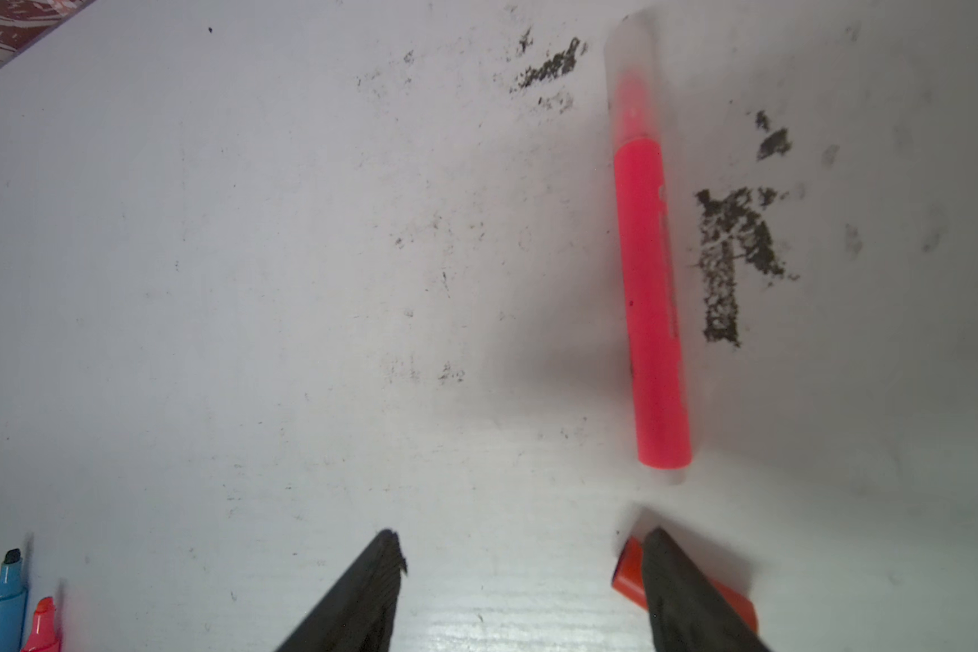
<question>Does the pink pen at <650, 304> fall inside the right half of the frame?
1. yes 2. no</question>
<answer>1</answer>
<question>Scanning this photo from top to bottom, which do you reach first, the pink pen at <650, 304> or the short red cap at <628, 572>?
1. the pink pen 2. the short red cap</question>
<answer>1</answer>
